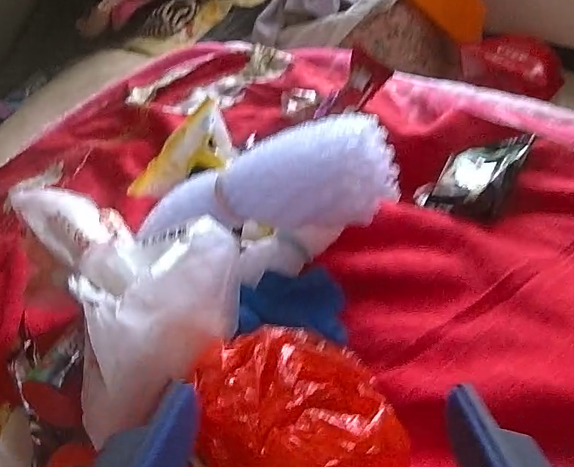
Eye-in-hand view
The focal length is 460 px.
<question>Can you tell me whether the red bag seen at 304,428 or the surface at 67,279 is closer to the camera?</question>
<answer>the red bag seen at 304,428</answer>
<question>What's the z-distance of the surface at 315,30 from the camera?</question>
<answer>~1306 mm</answer>
<question>what depth is the surface at 467,255 at</question>
<answer>~198 mm</answer>
<question>Pick the farther one: the surface at 476,297 or the surface at 209,441.</question>
<answer>the surface at 476,297</answer>
